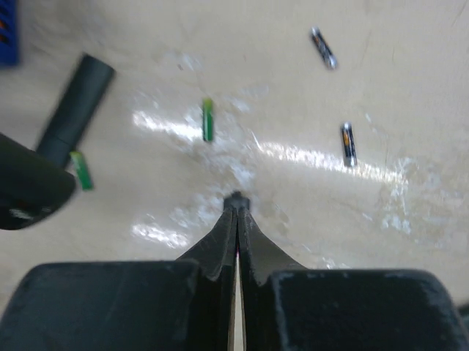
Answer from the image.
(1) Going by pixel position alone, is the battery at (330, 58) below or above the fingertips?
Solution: above
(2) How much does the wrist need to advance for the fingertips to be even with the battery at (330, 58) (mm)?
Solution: 191 millimetres
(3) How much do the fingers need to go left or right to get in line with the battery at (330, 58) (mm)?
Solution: 90 millimetres right
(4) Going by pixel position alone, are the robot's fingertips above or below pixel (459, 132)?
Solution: below
